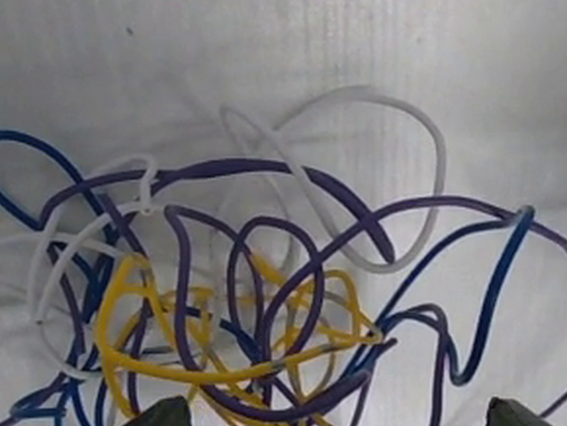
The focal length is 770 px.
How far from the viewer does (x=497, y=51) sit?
173mm

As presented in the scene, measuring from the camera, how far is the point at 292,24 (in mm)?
162

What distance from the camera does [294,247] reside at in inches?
7.05

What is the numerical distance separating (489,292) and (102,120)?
0.339ft

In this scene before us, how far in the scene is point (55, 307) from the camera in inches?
6.72

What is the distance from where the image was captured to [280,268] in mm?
179

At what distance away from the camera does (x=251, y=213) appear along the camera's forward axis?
174 mm

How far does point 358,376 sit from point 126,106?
0.078 m

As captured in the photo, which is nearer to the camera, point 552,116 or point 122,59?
point 122,59

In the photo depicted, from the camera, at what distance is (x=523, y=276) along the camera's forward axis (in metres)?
0.196

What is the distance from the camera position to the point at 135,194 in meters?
0.167

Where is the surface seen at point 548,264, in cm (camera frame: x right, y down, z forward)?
(6.9, 1.3, 19.7)

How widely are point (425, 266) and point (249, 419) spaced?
5.8 centimetres

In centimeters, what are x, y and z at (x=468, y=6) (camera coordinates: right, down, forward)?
(4.0, -4.3, 16.8)

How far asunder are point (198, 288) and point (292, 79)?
5.0 centimetres

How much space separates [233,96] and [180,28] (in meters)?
0.017

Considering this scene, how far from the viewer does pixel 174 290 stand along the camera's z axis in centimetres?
17.3

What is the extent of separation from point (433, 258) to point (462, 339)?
2.7cm

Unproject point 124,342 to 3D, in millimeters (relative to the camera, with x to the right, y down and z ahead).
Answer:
(-35, 29, 169)

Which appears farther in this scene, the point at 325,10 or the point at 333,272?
the point at 333,272
